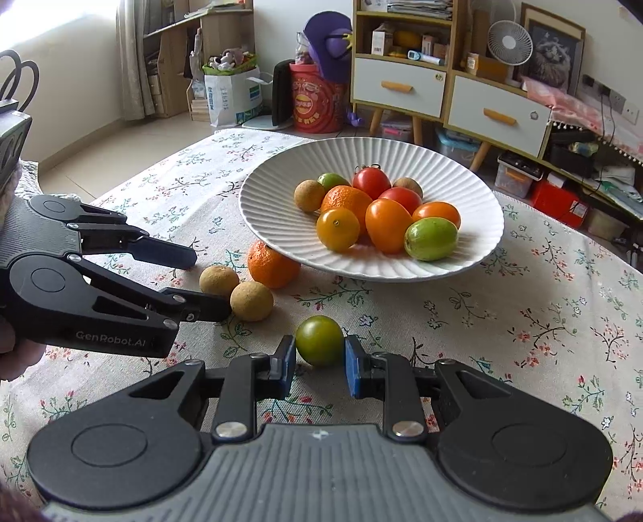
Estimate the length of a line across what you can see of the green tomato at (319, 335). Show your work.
True size: about 2.5 cm
Endpoints: (319, 315), (319, 366)
Apparent size = 366 - 315 = 51 px
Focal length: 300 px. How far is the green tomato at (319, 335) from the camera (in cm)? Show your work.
Depth = focal length * true size / apparent size = 300 * 2.5 / 51 = 14.7 cm
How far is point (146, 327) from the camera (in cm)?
11.0
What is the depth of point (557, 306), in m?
0.191
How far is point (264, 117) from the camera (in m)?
1.455
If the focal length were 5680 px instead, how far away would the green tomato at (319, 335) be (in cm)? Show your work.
Depth = focal length * true size / apparent size = 5680 * 2.5 / 51 = 278.4 cm
